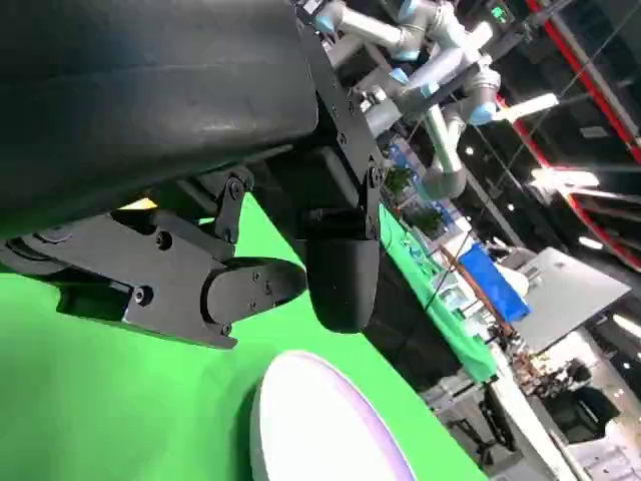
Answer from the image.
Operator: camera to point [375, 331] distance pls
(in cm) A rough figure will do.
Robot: Roughly 104 cm
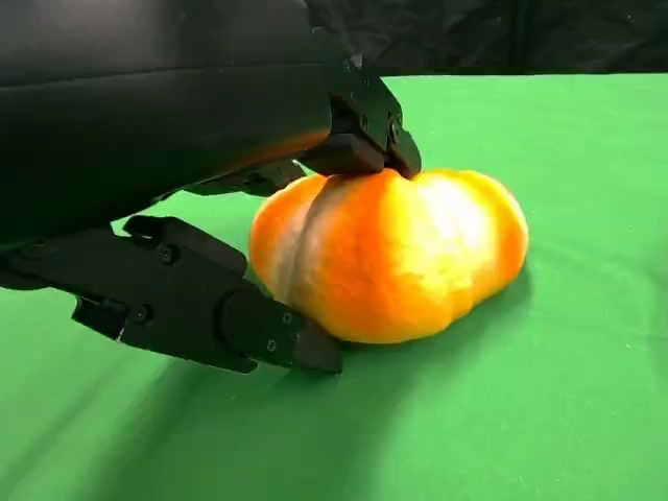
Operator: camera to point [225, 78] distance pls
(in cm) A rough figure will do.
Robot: Roughly 7 cm
